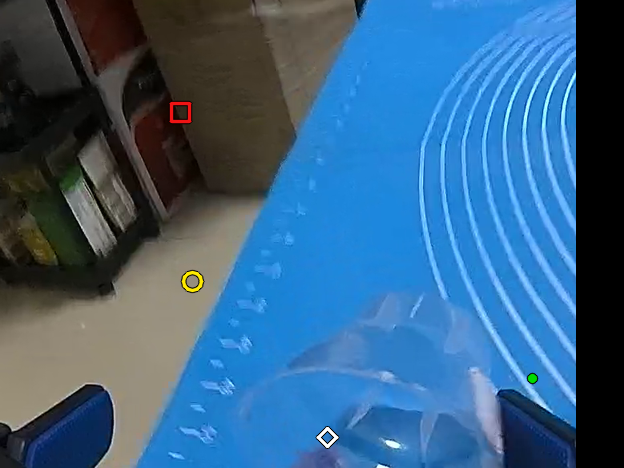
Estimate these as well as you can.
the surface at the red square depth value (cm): 111
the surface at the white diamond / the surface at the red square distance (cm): 101
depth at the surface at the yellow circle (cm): 102
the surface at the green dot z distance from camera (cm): 17
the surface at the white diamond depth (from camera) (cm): 17
